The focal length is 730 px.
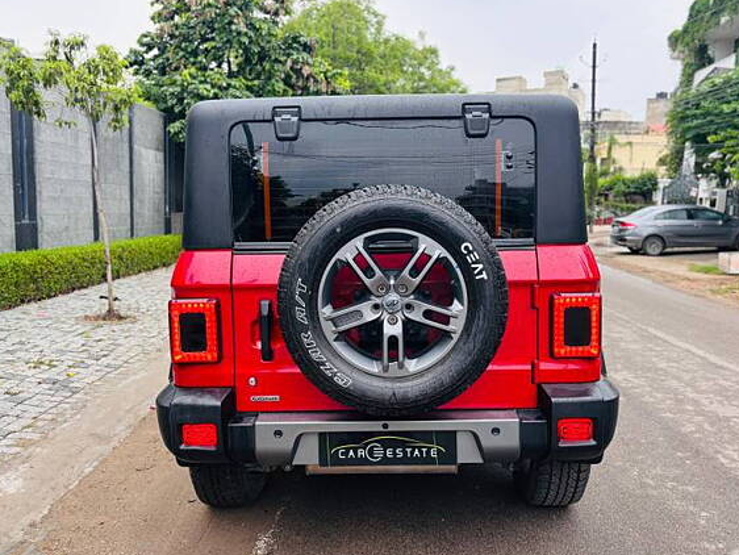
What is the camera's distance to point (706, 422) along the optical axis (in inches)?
217

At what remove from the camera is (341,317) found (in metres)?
3.04

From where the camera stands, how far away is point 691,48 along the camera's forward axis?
3800cm

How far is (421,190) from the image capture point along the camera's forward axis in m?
3.06

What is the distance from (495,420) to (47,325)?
7.47 m

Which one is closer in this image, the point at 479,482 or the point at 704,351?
the point at 479,482

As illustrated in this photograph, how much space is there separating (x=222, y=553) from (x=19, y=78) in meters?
7.87

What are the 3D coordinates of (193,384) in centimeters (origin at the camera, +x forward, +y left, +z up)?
(334, 80, -49)

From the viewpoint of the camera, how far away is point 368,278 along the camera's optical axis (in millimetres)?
3035

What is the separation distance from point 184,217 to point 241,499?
1.58m

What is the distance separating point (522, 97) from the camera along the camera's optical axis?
3.41 metres

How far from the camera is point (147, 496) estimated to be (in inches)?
168

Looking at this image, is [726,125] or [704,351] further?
[726,125]

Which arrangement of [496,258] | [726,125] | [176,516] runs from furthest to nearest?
[726,125] → [176,516] → [496,258]

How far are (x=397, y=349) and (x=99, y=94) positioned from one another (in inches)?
318

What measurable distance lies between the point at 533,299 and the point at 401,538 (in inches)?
54.4

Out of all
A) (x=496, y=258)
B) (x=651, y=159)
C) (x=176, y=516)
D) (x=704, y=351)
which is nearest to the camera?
(x=496, y=258)

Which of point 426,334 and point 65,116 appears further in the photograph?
point 65,116

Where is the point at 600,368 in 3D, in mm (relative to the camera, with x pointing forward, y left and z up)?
(3371, -1083, -429)

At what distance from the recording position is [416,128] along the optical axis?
340cm

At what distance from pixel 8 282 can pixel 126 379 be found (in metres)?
4.12

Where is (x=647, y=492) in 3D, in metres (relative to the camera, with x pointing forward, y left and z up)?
(4.17, -1.62, -1.25)

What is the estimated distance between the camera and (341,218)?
2.96 metres
